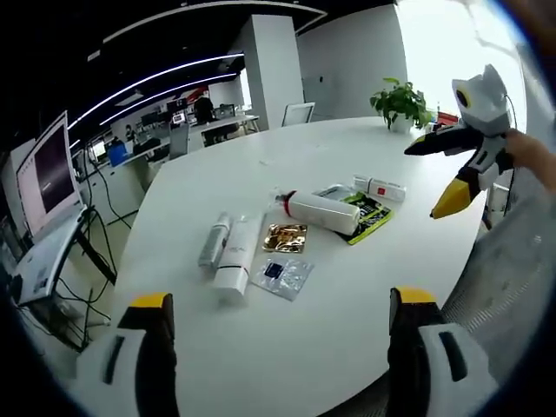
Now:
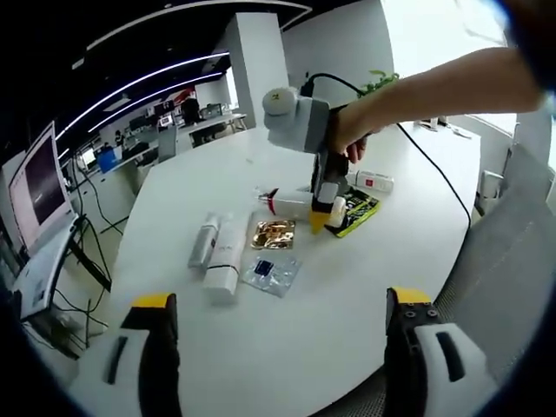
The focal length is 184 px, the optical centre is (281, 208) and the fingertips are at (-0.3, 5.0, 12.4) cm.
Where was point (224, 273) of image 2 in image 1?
[234, 273]
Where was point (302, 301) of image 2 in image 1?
[312, 305]
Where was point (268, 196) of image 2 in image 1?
[285, 198]
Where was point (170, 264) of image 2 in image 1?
[179, 262]
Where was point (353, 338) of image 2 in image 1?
[359, 342]
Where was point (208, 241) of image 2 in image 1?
[219, 241]
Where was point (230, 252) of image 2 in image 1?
[241, 253]
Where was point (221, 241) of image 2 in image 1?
[233, 241]
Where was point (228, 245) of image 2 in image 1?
[239, 246]
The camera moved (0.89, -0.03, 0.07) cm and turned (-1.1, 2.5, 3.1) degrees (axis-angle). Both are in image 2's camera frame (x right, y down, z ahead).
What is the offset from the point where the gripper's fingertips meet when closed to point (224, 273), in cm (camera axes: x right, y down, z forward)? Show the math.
In image 1: (234, 273)
Lens distortion: small
Corrected for the turn = (234, 273) rotated by (1.1, -2.5, -3.1) degrees = (229, 272)
Shift in x = 229 - 224 = 5 px, too small to triangulate
Depth by eye ≈ 20.7 cm
Right of the camera ≈ -7.0 cm
Down from the camera ≈ 7.9 cm
From the fingertips = (right, down, depth) - fingertips = (-7.0, 7.9, 20.7) - (-0.3, 5.0, 12.4) = (-6.7, 2.9, 8.3) cm
Would the fingertips close on that exact spot? no
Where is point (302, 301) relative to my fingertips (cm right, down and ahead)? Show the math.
In image 1: (312, 305)
Lens distortion: too large to triangulate
Depth by eye ≈ 19.4 cm
Right of the camera ≈ 2.5 cm
Down from the camera ≈ 11.0 cm
From the fingertips = (right, down, depth) - fingertips = (2.5, 11.0, 19.4) - (-0.3, 5.0, 12.4) = (2.8, 6.0, 7.0) cm
Would the fingertips close on that exact spot? no
